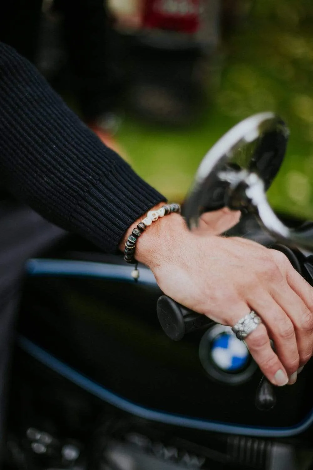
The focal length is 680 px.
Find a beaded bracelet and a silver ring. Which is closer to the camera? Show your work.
Beaded bracelet: at (141, 229), depth ≈ 65.7 cm
Silver ring: at (247, 325), depth ≈ 57.8 cm
Comparison: 57.8 < 65.7
Closer to the camera: silver ring
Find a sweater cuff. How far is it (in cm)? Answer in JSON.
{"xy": [115, 205], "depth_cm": 68.5}
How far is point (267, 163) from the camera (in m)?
0.671
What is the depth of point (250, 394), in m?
0.658
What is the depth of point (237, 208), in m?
0.670
